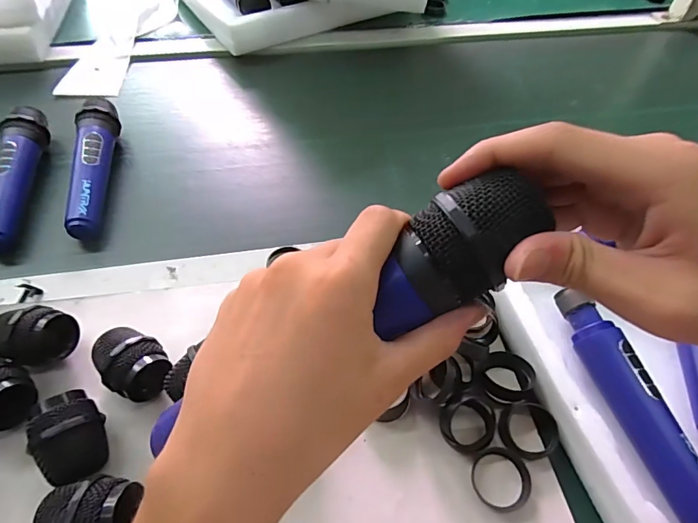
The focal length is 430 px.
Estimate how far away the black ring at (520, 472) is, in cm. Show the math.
Endpoints: (501, 447), (501, 512)
Real span ≈ 5.1 cm
Span in pixels = 512 - 447 = 65 px
Depth = focal length × real span / span in pixels = 430 × 5.1 / 65 = 33.7 cm
